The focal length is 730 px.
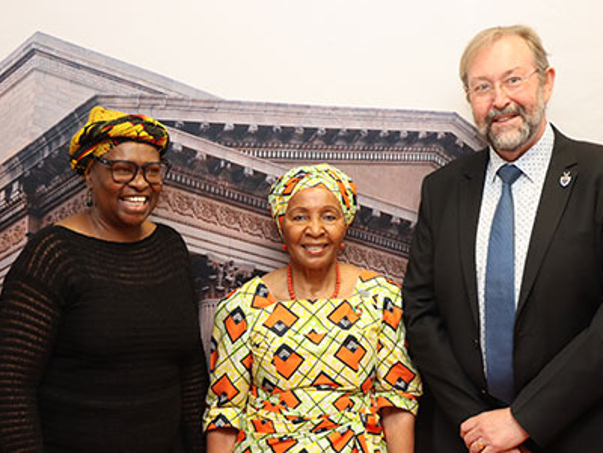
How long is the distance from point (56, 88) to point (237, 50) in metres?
0.86

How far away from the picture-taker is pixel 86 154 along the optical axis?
2763 millimetres

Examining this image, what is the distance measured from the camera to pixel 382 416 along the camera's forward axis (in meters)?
2.95

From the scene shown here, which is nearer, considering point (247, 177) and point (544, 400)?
point (544, 400)

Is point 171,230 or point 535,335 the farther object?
point 171,230

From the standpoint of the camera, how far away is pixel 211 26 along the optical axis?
348cm

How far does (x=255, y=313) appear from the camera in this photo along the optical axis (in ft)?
9.48

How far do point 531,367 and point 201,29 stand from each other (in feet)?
6.97

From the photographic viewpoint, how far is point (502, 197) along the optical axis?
276 cm

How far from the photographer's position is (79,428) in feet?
8.73

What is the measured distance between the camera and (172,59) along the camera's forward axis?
3.45 meters

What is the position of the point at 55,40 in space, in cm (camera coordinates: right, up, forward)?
(-114, 86, 339)

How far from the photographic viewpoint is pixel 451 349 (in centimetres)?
278

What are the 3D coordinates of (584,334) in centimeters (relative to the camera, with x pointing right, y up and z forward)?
(98, -38, 253)

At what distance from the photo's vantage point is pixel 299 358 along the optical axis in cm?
278

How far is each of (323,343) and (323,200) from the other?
56 centimetres

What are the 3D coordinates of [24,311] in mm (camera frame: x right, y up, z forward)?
(-958, -295, 2526)

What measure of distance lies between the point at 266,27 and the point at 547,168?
5.02 ft

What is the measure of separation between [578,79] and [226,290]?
6.39 feet

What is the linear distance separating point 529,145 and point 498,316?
0.66 m

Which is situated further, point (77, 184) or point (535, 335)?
point (77, 184)
